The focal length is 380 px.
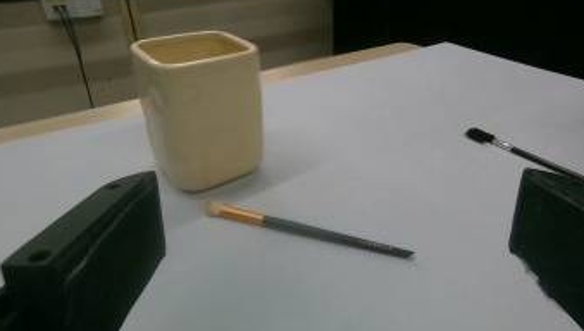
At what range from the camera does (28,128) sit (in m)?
0.464

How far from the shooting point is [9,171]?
345 millimetres

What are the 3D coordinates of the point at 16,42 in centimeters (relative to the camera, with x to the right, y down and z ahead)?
(-86.6, -38.7, 118.1)

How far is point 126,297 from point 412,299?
7.59 inches

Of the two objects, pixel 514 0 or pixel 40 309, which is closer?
pixel 40 309

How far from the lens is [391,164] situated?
34.9cm

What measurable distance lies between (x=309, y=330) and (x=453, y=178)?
0.199 m

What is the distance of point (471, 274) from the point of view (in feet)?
0.788

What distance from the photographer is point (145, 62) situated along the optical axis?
0.856ft

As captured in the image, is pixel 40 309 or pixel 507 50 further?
pixel 507 50

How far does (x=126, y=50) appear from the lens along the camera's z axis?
1.400 metres

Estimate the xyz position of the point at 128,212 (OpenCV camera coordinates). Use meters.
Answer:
(-0.032, 0.009, 0.073)

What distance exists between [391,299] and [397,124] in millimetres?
239

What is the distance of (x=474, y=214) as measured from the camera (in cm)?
28.9

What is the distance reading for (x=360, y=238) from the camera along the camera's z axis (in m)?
0.269

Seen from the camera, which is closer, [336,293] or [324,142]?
[336,293]

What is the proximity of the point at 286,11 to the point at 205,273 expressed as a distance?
1712 mm

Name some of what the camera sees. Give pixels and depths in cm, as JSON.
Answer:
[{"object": "cup", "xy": [200, 112], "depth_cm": 27.3}, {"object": "orange brush", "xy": [305, 228], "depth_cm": 27.2}]
